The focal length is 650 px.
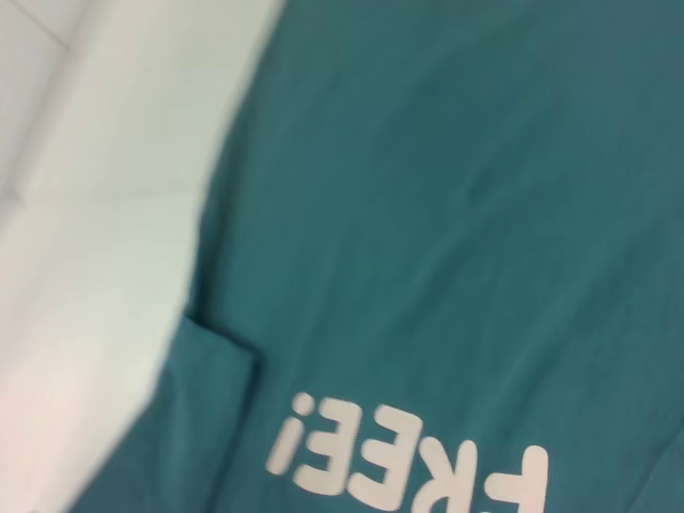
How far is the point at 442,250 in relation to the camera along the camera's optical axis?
1.328 ft

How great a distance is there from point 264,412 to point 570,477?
0.203 meters

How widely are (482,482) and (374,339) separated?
0.363 feet

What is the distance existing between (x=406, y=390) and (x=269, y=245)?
179 millimetres

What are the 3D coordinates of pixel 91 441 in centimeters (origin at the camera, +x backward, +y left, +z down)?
(-52.2, 20.5, 14.6)

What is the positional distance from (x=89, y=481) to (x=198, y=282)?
0.561 feet

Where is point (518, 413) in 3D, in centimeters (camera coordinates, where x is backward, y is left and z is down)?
(-33.3, -8.7, 7.9)

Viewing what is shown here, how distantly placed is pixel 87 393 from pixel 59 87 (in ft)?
1.623

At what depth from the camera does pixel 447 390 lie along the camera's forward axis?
14.24 inches

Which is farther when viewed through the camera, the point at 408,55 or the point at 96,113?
the point at 96,113

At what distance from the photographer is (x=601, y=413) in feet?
1.017

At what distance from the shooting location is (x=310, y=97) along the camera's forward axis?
21.75 inches

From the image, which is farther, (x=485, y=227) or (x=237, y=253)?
(x=237, y=253)

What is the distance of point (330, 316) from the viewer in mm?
433

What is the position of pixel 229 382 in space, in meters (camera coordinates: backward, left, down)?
(-0.461, 0.085, 0.088)

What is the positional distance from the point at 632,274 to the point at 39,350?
53.7cm

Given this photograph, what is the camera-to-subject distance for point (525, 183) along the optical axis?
0.393m

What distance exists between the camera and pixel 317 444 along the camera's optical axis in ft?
1.298

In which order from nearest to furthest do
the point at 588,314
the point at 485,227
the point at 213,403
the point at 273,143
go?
the point at 588,314 → the point at 485,227 → the point at 213,403 → the point at 273,143

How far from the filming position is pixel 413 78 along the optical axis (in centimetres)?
48.9

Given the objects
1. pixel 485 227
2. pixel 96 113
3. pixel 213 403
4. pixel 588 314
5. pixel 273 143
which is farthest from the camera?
pixel 96 113

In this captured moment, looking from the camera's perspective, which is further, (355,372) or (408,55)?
(408,55)

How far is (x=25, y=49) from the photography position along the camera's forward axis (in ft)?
2.726
